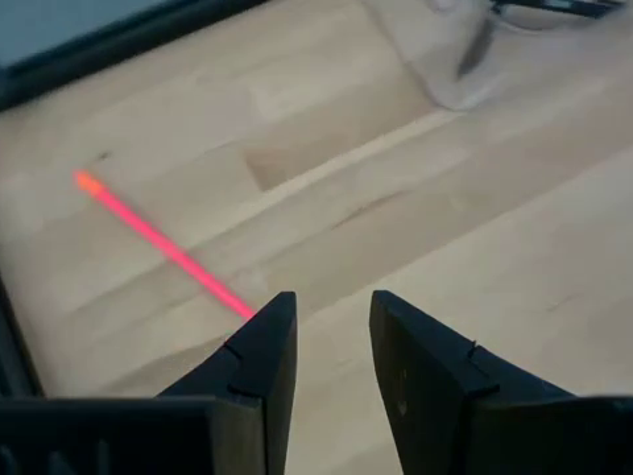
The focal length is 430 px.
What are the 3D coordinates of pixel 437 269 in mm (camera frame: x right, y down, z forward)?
(86, 23, 310)

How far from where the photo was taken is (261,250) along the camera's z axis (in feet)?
0.989

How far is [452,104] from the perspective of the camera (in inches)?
13.39

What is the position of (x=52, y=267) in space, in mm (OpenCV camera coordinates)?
(-184, 21, 286)

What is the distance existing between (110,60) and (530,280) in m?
0.354

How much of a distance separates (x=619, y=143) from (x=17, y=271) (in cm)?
45.8

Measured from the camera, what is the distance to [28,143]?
0.993 ft

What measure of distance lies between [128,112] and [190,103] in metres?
0.047

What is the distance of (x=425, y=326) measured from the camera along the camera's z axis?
8.5 cm

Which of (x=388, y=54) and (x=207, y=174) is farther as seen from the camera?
(x=388, y=54)

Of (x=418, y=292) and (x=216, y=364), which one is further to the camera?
(x=418, y=292)

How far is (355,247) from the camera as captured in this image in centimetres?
30.8

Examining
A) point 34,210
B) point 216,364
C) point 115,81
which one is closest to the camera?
point 216,364

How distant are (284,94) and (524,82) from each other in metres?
0.193

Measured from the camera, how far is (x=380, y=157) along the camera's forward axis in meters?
0.325

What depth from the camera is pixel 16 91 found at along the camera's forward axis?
0.985 feet

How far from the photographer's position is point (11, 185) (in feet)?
0.968

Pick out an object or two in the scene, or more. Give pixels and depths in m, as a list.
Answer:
- pink stick [164, 244]: 0.295 m
